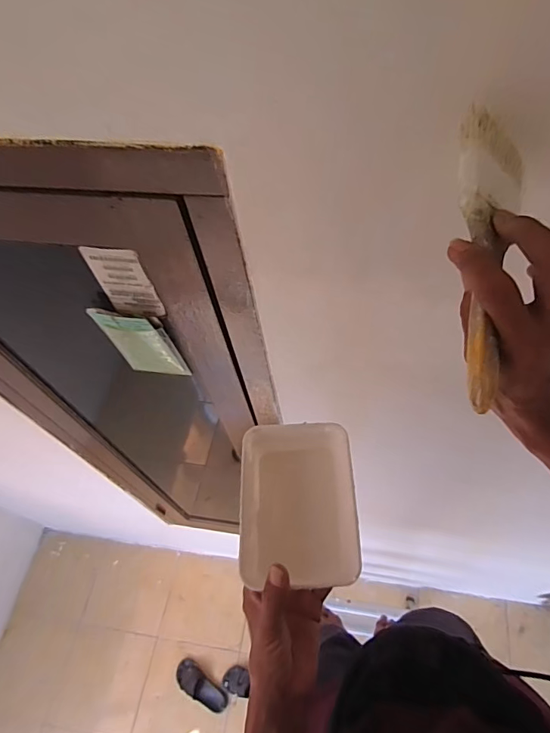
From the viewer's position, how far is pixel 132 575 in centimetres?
223.0

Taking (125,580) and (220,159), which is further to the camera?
(125,580)

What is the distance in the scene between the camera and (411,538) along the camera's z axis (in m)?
1.256

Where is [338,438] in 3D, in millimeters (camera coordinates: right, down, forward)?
(70, 79, 468)

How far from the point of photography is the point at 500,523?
1.065m

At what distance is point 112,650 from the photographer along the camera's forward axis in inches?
83.85

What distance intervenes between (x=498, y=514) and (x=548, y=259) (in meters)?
1.016

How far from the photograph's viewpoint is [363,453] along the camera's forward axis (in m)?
1.224

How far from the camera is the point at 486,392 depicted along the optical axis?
255mm

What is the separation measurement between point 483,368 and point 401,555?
1236mm

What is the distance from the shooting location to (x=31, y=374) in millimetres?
904

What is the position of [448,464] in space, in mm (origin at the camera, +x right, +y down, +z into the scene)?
(462, 260, 1120)

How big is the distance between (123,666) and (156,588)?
392mm

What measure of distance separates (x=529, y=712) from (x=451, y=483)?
75.3 centimetres

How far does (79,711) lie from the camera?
202.6 centimetres

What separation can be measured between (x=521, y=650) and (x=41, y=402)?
2.058m

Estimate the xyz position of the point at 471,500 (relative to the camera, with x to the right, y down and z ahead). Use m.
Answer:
(0.522, 0.354, 1.105)

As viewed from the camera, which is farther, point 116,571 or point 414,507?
point 116,571

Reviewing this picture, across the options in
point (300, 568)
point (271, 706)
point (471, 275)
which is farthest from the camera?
point (300, 568)

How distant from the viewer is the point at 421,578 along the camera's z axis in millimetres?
1301

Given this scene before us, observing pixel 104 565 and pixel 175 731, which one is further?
pixel 104 565

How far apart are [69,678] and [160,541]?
2.376 ft

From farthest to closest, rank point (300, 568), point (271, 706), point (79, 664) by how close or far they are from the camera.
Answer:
point (79, 664)
point (300, 568)
point (271, 706)
